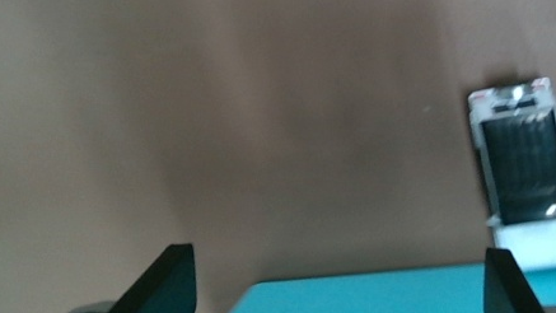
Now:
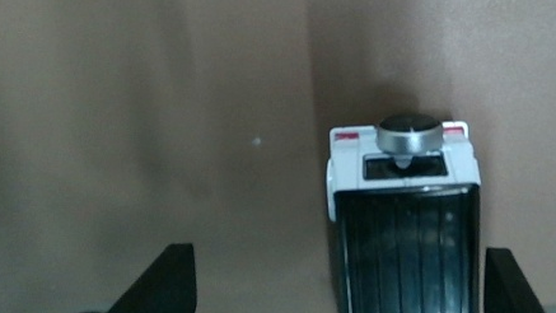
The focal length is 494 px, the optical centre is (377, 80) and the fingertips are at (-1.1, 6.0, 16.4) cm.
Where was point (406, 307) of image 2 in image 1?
[524, 180]
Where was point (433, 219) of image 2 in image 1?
[533, 129]
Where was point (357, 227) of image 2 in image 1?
[491, 138]
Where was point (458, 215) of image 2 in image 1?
[548, 125]
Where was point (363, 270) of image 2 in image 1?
[497, 161]
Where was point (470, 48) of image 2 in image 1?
[544, 36]
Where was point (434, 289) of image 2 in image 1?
[539, 169]
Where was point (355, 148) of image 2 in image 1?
[486, 101]
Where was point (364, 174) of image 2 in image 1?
[492, 112]
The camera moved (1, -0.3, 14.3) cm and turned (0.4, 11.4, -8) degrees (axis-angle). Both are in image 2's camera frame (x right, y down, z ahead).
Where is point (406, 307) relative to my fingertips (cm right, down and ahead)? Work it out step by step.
In image 1: (524, 180)
Lens distortion: small
With the camera's turn undone = (524, 180) rotated by (-0.4, -11.4, 8) degrees = (407, 192)
Shift in y = 192 - 307 = -115 px
Pixels from centre = 192 - 80 = 112 px
Depth = (focal length * move down - pixels from centre * move ahead) / shift = (494 * (-0.3) - 112 * 14.3) / (-115) = (-148.2 - 1601.6) / (-115) = -1749.8 / (-115) = 15.2 cm
Right of the camera = (x - centre x) * depth / focal length = (406 - 377) * 15.2 / 494 = 0.9 cm
Down from the camera = (y - centre y) * depth / focal length = (307 - 80) * 15.2 / 494 = 7.0 cm
From the fingertips = (right, down, depth) - fingertips = (0.9, 7.0, 15.2) - (-1.1, 6.0, 16.4) = (2.0, 1.0, -1.2) cm
Would closing now pinch that exact spot? yes
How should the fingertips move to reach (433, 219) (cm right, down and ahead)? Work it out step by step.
In image 1: (533, 129)
Lens distortion: small
With the camera's turn undone = (533, 129) rotated by (-0.4, -11.4, 8) degrees = (422, 144)
Shift in y = 144 - 219 = -75 px
Pixels from centre = 144 - 80 = 64 px
Depth = (focal length * move down - pixels from centre * move ahead) / shift = (494 * (-0.3) - 64 * 14.3) / (-75) = (-148.2 - 915.2) / (-75) = -1063.4 / (-75) = 14.2 cm
Right of the camera = (x - centre x) * depth / focal length = (433 - 377) * 14.2 / 494 = 1.6 cm
Down from the camera = (y - centre y) * depth / focal length = (219 - 80) * 14.2 / 494 = 4.0 cm
From the fingertips = (right, down, depth) - fingertips = (1.6, 4.0, 14.2) - (-1.1, 6.0, 16.4) = (2.7, -2.0, -2.2) cm
Would closing now pinch that exact spot? no
